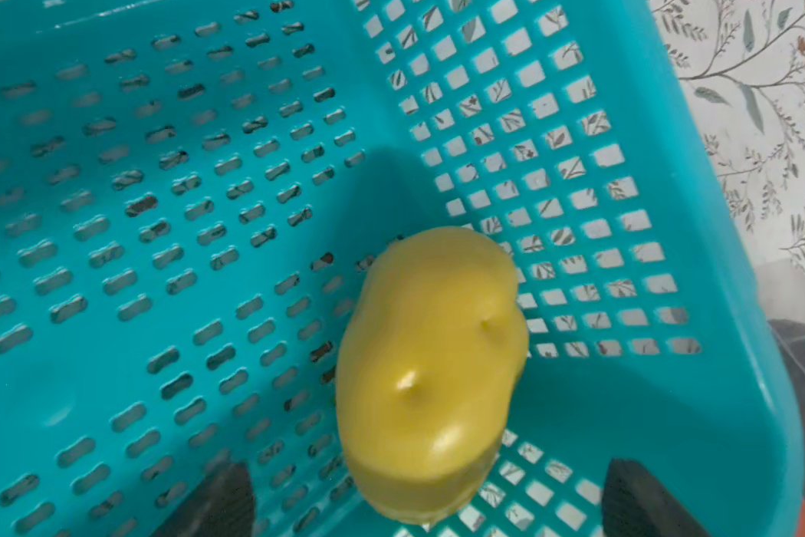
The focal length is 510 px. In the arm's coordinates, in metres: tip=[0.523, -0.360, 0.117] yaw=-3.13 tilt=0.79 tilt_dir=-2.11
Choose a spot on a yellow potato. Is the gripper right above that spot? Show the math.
Yellow potato: at (429, 377)
Spot straight below the gripper: (284, 396)
Error right in the picture ≈ 0.031 m
Error up in the picture ≈ 0.011 m
Picture right, in the arm's axes = (cos(yaw), sin(yaw)) = (cos(-3.13), sin(-3.13)) = (-1.000, -0.012)
Picture up, in the arm's axes = (-sin(yaw), cos(yaw)) = (0.012, -1.000)
Move = error right × picture right + error up × picture up = 0.031 × (-1.000, -0.012) + 0.011 × (0.012, -1.000) = (-0.031, -0.011) m
Goal = tip + move = (0.523, -0.360) + (-0.031, -0.011) = (0.492, -0.371) m
Distance to move = √((-0.031)² + (-0.011)²) = 0.033 m
Lined up (within 0.02 m)? 0.033 ≥ 0.02, so no
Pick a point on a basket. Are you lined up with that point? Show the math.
Basket: at (636, 2)
Spot straight below the gripper: (284, 396)
Error right in the picture ≈ 0.069 m
Error up in the picture ≈ 0.109 m
Picture right, in the arm's axes = (cos(yaw), sin(yaw)) = (cos(-3.13), sin(-3.13)) = (-1.000, -0.012)
Picture up, in the arm's axes = (-sin(yaw), cos(yaw)) = (0.012, -1.000)
Move = error right × picture right + error up × picture up = 0.069 × (-1.000, -0.012) + 0.109 × (0.012, -1.000) = (-0.068, -0.110) m
Goal = tip + move = (0.523, -0.360) + (-0.068, -0.110) = (0.455, -0.470) m
Distance to move = √((-0.068)² + (-0.110)²) = 0.129 m
Lined up (within 0.02 m)? 0.129 ≥ 0.02, so no
